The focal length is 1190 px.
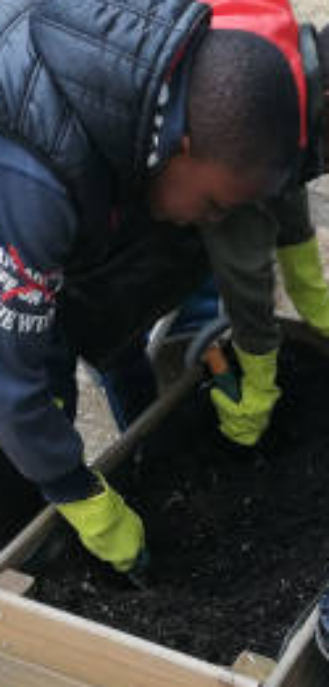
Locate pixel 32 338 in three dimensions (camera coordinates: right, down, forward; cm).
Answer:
(-21, -1, 190)

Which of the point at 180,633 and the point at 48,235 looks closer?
the point at 48,235

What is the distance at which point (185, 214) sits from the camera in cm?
196

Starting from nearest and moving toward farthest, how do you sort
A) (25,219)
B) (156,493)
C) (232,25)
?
(25,219) → (232,25) → (156,493)

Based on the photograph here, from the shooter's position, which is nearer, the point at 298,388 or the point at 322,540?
the point at 322,540

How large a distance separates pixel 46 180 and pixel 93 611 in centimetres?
90

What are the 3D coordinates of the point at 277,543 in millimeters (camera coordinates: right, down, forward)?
(240, 423, 2498)

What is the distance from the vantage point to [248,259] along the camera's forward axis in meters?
2.40

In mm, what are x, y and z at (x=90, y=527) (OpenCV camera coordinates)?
(-133, 333, 2138)

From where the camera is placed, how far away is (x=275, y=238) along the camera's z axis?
8.09 feet

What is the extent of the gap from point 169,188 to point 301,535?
3.05 ft

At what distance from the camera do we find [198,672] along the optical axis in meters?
1.92

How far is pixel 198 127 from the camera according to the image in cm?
179

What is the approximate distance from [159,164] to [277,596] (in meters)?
0.94

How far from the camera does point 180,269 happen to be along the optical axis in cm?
257

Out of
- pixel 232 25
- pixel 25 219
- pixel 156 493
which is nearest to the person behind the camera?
pixel 25 219

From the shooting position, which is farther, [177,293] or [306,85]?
[177,293]

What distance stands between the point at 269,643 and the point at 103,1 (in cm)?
117

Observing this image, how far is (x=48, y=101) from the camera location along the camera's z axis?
1.79 m

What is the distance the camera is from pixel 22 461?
2.01 metres

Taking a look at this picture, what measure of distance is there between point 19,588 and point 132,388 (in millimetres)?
1148

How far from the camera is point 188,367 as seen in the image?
2.94 meters

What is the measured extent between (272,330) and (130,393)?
73cm
